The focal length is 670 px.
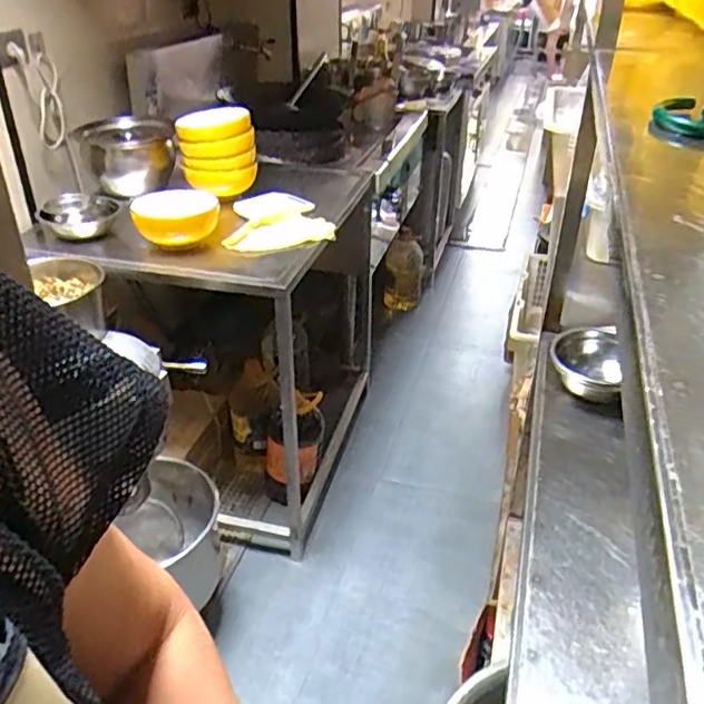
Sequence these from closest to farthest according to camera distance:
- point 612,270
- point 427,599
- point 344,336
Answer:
point 612,270 → point 427,599 → point 344,336

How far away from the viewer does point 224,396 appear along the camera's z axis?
1.966 meters

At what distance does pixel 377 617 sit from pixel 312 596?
0.171m

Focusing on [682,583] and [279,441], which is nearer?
[682,583]

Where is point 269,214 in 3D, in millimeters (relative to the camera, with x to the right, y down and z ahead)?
(-202, -335, 1628)

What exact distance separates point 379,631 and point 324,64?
192.6cm

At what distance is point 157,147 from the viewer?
168.3 centimetres

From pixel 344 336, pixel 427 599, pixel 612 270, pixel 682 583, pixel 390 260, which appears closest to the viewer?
pixel 682 583

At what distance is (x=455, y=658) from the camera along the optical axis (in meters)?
1.518

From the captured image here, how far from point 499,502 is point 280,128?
4.224ft

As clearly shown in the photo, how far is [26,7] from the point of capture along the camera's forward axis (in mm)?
1632

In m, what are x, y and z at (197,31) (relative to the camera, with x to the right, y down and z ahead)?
(-0.534, -1.108, 2.314)

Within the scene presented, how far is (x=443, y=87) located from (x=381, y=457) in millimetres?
1587

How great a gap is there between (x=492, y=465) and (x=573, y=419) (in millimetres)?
1314

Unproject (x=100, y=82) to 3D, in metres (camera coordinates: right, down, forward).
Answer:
(-0.765, -0.819, 2.038)

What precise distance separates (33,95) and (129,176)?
0.326 m

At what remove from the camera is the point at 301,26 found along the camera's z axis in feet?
8.434

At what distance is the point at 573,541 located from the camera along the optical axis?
681 millimetres

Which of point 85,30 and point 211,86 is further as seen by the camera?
point 211,86

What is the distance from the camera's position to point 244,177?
1648 millimetres

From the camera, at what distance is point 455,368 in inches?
101.51

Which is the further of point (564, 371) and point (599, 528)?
point (564, 371)

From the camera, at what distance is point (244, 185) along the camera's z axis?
1668 mm
